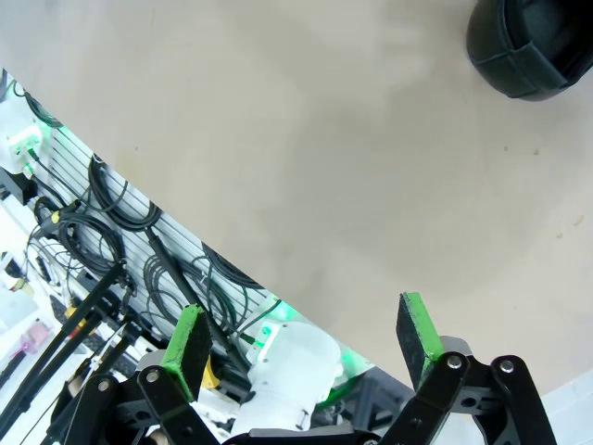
Please report the distance between the lens and point (212, 111). [inches] Digits only.
Answer: 11.0
the depth at point (169, 141) in inches? Digits only.
Answer: 12.3
Distance of the shoe seen at (533, 47) from the lens in inches? Digits only.
Answer: 3.9
Could you estimate how far point (301, 363) is from the camera in inches? Digits only.
Answer: 21.2
Tell me how far into the scene point (490, 108) sits, measured from the camera. [inches] Digits only.
Answer: 8.0
Say whether point (479, 206) sits closer to the lens than point (285, 310) does.
Answer: Yes.
